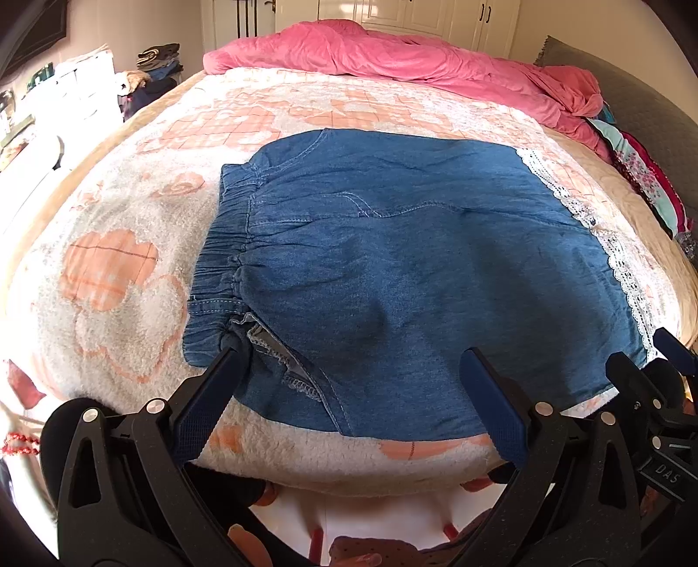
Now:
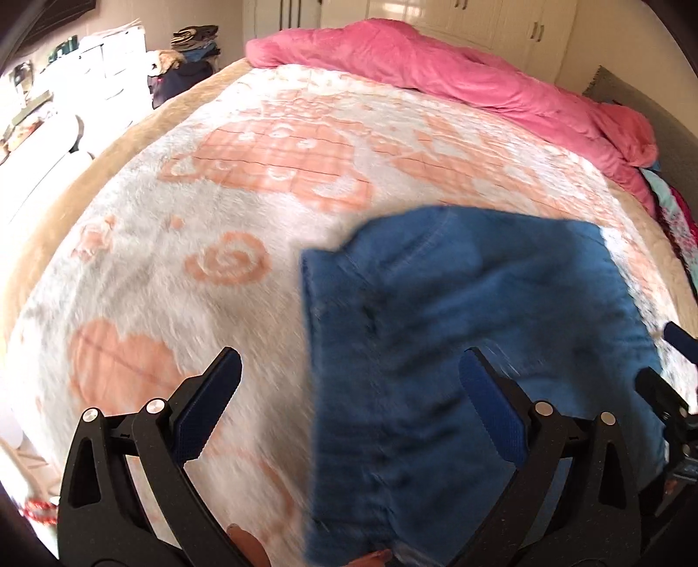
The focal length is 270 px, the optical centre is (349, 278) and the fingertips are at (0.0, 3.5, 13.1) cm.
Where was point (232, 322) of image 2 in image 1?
[174, 209]
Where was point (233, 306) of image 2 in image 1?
[176, 203]
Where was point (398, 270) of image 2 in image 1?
[283, 166]
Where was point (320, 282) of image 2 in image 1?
[229, 178]
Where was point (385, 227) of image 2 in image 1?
[275, 145]
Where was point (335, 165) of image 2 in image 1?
[257, 127]
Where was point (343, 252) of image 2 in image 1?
[246, 163]
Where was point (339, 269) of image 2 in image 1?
[242, 170]
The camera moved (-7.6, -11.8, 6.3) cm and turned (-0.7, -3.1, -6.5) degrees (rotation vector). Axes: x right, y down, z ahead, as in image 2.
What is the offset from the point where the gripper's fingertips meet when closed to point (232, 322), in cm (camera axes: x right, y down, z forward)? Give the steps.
In image 1: (174, 209)
Lens distortion: too large to triangulate
Depth ≈ 16.4 cm
Right of the camera ≈ -7.7 cm
Down from the camera ≈ 2.9 cm
Offset = (right, down, depth) - fingertips = (-7.7, 2.9, 16.4) - (0.0, 3.5, 13.1) = (-7.7, -0.6, 3.3) cm
Between the fingers? no
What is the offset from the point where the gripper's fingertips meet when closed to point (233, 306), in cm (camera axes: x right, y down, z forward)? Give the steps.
In image 1: (176, 203)
Lens distortion: too large to triangulate
Depth ≈ 17.2 cm
Right of the camera ≈ -8.0 cm
Down from the camera ≈ 1.9 cm
Offset = (right, down, depth) - fingertips = (-8.0, 1.9, 17.2) - (0.0, 3.5, 13.1) = (-8.0, -1.6, 4.1) cm
Between the fingers? no
